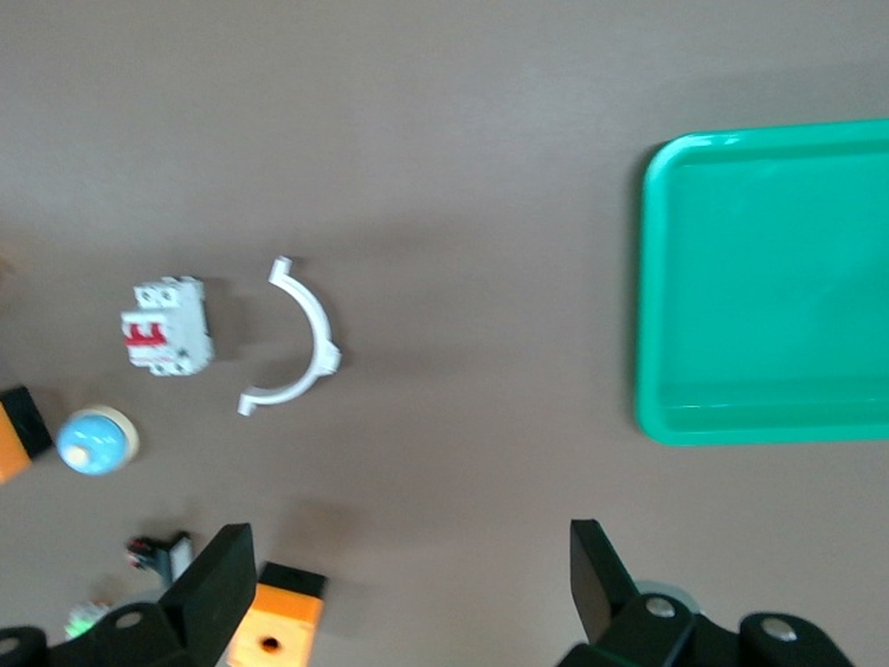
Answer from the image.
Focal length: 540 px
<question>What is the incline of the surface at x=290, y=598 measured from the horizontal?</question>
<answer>approx. 85°</answer>
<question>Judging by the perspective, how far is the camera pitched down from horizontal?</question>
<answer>approx. 73°</answer>
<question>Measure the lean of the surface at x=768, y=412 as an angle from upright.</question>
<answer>approx. 33°</answer>
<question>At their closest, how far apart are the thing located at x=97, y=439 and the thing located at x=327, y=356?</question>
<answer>approx. 114mm</answer>
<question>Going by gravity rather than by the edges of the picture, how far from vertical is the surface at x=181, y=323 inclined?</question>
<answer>approx. 0°</answer>
